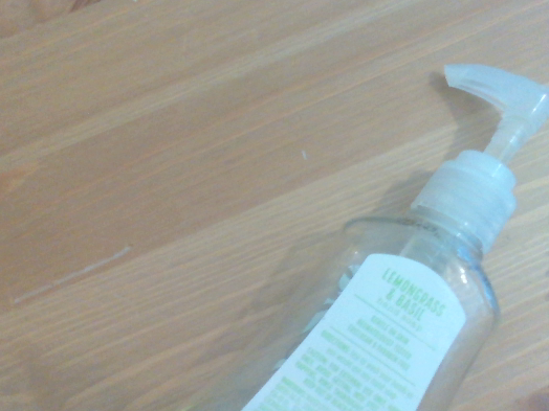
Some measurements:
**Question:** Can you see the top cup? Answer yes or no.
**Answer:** no

**Question:** In this picture, how far from the camera is the spot at (519, 167), in cm? Leave out the unit.
**Answer:** 22.3

